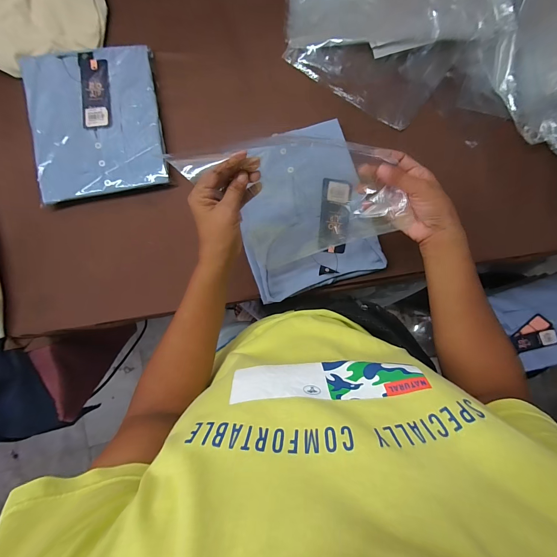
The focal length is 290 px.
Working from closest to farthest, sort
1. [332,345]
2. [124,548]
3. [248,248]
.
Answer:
[124,548] < [332,345] < [248,248]

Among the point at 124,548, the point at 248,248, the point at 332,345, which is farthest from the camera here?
the point at 248,248

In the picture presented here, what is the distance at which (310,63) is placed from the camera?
520mm

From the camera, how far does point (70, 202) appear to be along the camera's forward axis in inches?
19.78

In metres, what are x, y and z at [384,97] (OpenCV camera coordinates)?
(0.198, -0.337, 0.518)

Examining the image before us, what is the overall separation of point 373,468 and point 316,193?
1.317ft

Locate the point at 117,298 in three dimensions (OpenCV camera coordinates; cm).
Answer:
(-27.7, 3.4, 50.0)

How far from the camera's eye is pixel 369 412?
20.6 centimetres

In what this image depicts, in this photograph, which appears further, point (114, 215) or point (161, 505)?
point (114, 215)

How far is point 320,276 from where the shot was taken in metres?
0.480

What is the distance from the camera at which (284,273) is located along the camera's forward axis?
1.575 feet

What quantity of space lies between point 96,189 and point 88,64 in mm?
225

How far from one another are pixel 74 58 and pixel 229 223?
47.3 cm

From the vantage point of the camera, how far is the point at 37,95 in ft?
1.633

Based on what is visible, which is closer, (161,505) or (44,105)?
(161,505)

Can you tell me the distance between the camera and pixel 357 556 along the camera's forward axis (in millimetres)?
130

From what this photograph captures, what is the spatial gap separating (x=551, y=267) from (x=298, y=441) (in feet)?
5.480

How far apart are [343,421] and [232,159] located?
0.271 meters

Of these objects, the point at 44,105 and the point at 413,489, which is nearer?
the point at 413,489

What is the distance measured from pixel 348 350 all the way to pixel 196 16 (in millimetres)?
673

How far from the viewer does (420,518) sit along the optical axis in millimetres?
149

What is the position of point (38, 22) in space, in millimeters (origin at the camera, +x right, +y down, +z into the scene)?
(-430, -460, 508)

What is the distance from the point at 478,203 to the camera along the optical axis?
1.728 feet
